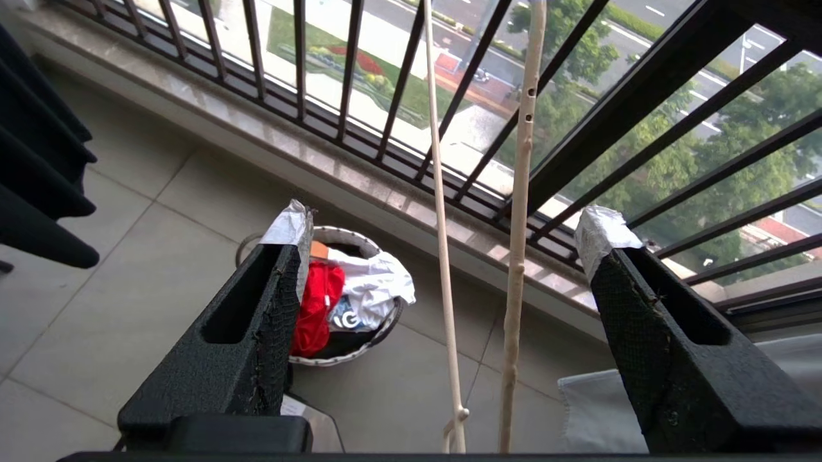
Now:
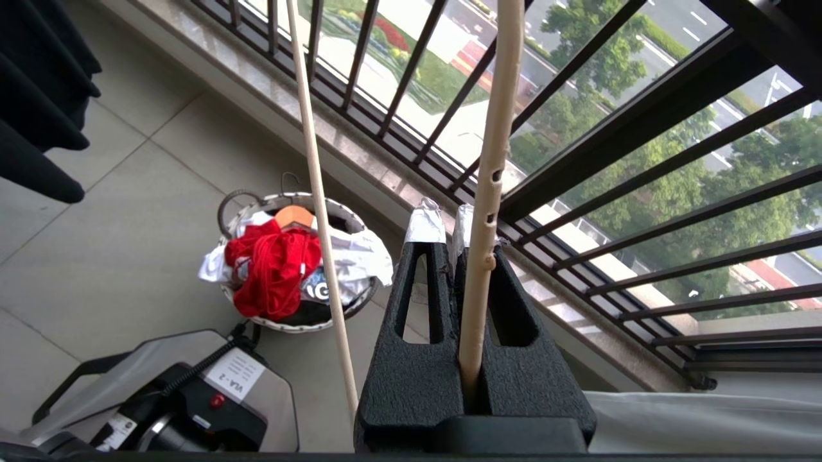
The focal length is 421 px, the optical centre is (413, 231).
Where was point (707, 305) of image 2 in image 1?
[727, 270]
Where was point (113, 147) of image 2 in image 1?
[123, 214]
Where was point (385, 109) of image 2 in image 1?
[379, 132]
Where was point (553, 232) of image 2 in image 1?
[564, 223]
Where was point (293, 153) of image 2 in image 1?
[296, 190]
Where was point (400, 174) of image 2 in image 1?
[404, 193]
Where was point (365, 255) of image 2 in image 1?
[385, 277]
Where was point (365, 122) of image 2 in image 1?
[362, 148]
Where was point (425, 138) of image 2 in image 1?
[423, 154]
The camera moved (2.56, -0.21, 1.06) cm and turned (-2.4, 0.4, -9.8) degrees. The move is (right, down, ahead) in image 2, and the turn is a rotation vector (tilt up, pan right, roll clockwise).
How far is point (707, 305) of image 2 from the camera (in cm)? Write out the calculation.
In image 1: (727, 270)
Lens distortion: small
Corrected for the turn = (727, 270) rotated by (2.4, -0.4, 9.8) degrees = (711, 304)
Disparity in x = 711 - 707 = 4 px, too small to triangulate
Depth by eye ≈ 98.2 cm
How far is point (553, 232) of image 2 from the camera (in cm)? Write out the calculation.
In image 1: (564, 223)
Lens distortion: small
Corrected for the turn = (564, 223) rotated by (2.4, -0.4, 9.8) degrees = (561, 231)
Disparity in x = 561 - 553 = 8 px, too small to triangulate
Depth by eye ≈ 116.6 cm
